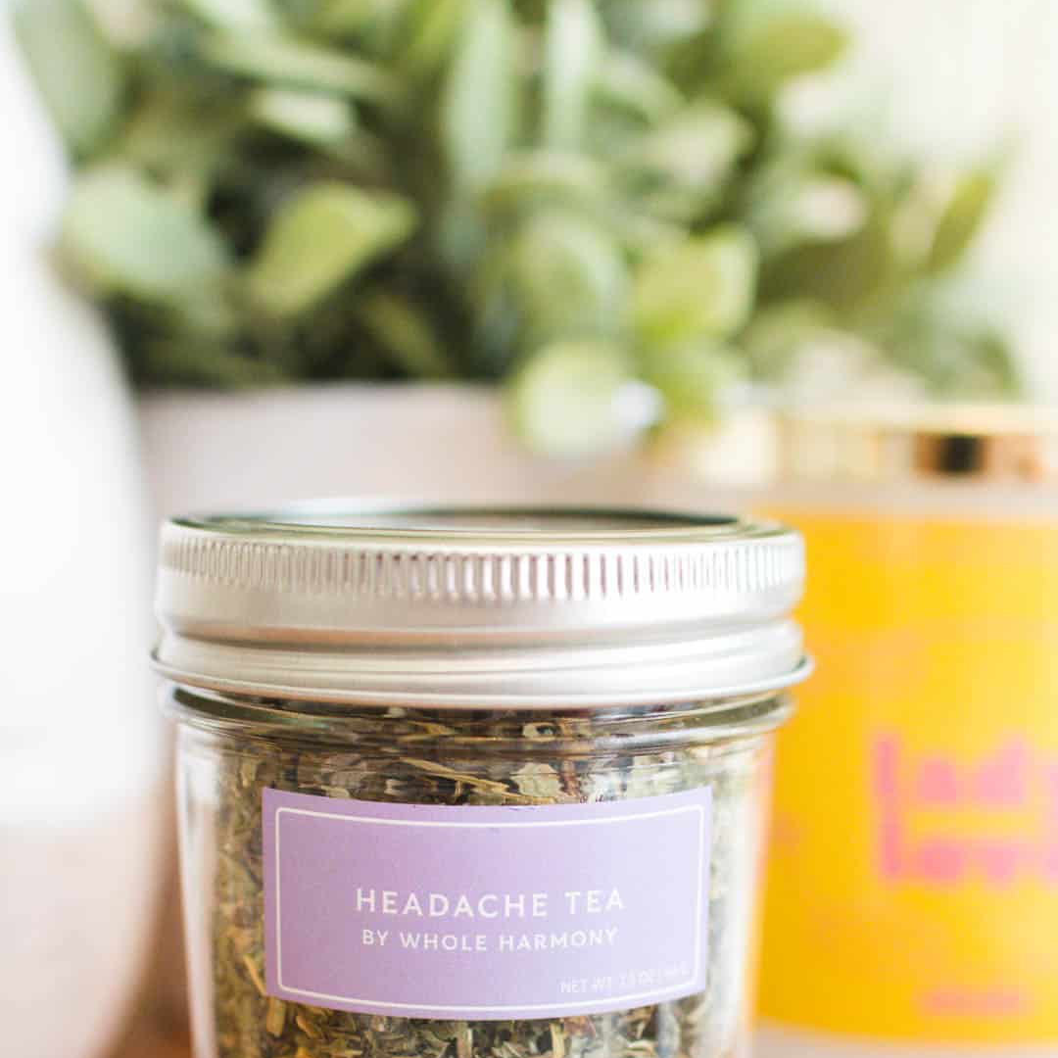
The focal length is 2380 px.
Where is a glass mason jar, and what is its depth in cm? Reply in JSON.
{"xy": [474, 957], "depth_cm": 26.3}
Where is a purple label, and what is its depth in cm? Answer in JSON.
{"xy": [487, 904], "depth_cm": 26.2}
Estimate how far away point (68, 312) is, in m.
0.348
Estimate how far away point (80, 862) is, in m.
0.345
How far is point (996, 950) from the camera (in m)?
0.349
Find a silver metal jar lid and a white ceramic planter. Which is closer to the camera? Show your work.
Silver metal jar lid: pixel (478, 608), depth ~ 25.5 cm
White ceramic planter: pixel (360, 450), depth ~ 37.3 cm
Compare the depths: 25.5 < 37.3
Closer to the camera: silver metal jar lid
